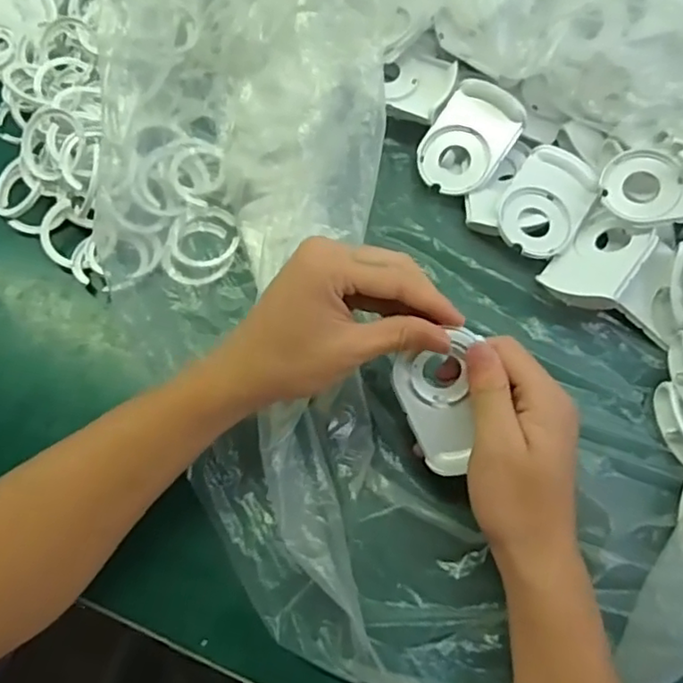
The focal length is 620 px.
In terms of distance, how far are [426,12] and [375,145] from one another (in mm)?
129

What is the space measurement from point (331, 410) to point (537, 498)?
13.7 centimetres

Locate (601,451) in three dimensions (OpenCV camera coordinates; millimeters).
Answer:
(159, 67, 380)

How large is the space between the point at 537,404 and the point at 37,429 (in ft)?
1.010

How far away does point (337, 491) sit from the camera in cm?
36.5

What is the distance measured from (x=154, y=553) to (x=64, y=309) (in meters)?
0.185

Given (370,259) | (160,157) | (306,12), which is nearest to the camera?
(370,259)

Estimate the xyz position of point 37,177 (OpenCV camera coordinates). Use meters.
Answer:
(-0.222, -0.120, 0.452)

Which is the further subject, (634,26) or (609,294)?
(634,26)

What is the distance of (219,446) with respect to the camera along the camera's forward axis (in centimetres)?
38.3

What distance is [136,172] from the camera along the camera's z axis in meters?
0.450

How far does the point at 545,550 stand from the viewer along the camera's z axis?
11.94 inches

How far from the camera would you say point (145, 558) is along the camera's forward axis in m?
0.358

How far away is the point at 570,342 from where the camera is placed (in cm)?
41.5

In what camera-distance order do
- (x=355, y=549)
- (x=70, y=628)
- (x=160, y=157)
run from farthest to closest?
(x=70, y=628) > (x=160, y=157) > (x=355, y=549)

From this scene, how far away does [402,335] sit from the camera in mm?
320

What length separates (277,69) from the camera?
1.430ft

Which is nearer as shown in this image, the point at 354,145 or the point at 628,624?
the point at 628,624

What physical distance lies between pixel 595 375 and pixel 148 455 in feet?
0.918

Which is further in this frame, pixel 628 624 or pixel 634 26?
pixel 634 26

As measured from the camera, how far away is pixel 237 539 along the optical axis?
36.5 cm

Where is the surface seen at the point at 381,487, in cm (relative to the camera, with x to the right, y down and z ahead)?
(2.4, 8.5, 36.9)

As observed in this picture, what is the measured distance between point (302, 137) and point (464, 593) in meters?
0.291
